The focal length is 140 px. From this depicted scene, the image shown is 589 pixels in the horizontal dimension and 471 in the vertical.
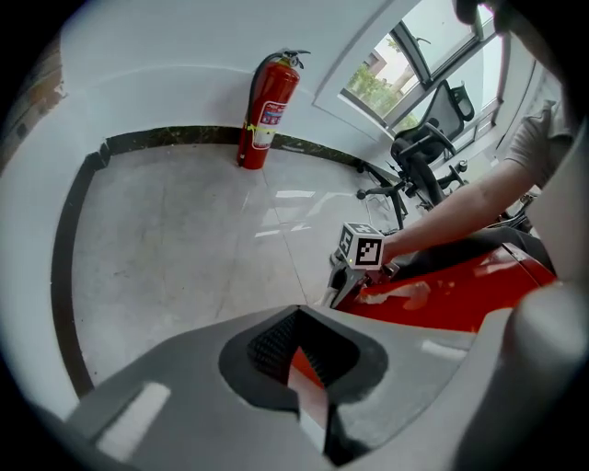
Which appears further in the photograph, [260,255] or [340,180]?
[340,180]

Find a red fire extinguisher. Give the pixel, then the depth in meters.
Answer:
(266,111), 0.349 meters

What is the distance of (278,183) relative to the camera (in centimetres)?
60.9

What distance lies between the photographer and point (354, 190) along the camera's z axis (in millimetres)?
913

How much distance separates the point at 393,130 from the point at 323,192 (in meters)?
1.268

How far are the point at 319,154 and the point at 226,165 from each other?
61.1 centimetres

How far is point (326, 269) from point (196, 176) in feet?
2.066

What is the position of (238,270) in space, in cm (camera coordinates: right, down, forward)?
(-17.2, 10.2, 39.9)

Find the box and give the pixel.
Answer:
(460, 285)

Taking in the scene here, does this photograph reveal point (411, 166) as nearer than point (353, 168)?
Yes

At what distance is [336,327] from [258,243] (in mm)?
419

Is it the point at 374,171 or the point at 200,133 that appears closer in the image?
the point at 200,133

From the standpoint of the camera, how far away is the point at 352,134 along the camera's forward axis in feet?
2.453

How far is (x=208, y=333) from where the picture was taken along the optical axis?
0.190 ft

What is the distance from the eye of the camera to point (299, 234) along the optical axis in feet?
1.810

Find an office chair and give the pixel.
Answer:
(423,152)

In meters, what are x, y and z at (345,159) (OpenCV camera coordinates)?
(0.391, -0.611, 0.970)

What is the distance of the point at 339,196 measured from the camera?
78.8 centimetres

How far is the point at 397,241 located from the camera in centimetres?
24.9

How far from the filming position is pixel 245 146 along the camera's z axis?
1.525 feet
